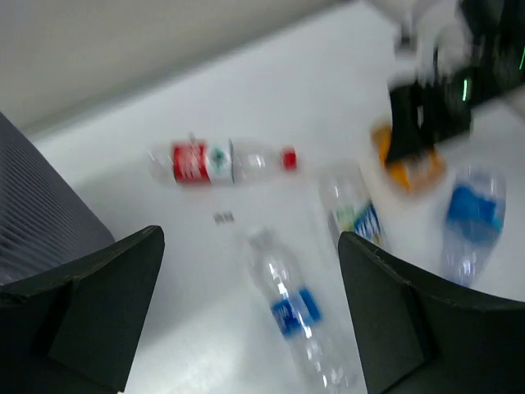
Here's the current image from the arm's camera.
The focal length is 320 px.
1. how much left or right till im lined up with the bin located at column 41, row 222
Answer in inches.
Just about 6.7 inches to the left.
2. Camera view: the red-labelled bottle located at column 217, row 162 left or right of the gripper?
Left.
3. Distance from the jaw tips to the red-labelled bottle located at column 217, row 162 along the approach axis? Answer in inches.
Estimated 10.6 inches.
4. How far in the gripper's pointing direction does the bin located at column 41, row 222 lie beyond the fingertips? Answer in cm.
The bin located at column 41, row 222: 6.3 centimeters.
